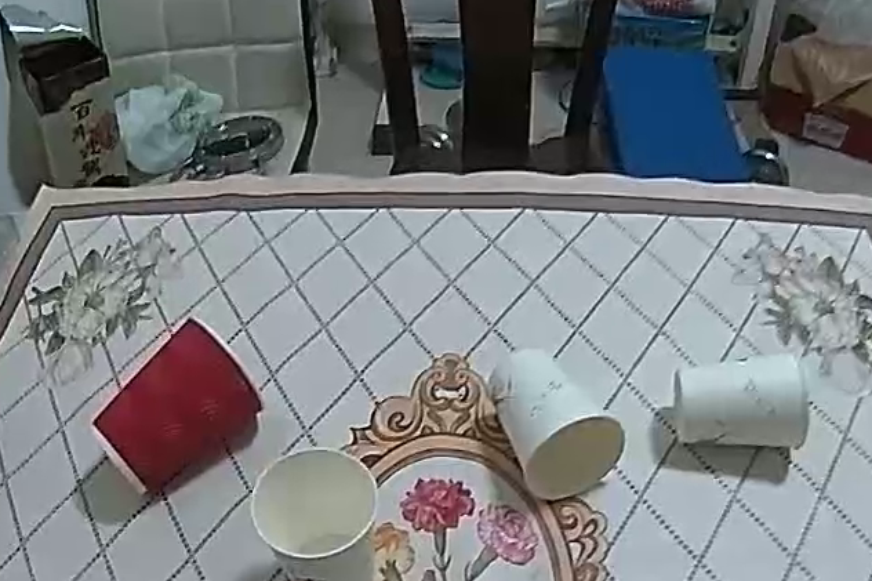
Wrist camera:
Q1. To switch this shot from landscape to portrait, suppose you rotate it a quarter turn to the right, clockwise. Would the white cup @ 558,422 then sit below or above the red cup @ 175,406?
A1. below

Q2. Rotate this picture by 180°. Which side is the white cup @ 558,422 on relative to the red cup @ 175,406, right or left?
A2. left

